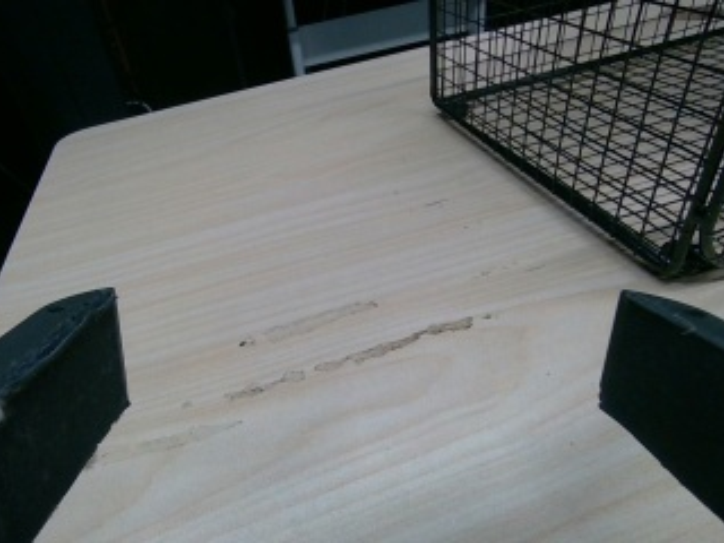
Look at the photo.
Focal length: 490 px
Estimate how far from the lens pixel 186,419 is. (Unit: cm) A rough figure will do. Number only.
17
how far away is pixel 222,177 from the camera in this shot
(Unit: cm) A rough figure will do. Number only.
31
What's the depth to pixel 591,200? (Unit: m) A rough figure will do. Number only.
0.23
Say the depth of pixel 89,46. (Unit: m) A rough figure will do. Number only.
1.23
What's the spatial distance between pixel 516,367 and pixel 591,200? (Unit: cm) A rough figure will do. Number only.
10
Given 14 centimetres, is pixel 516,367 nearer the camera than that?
Nope.
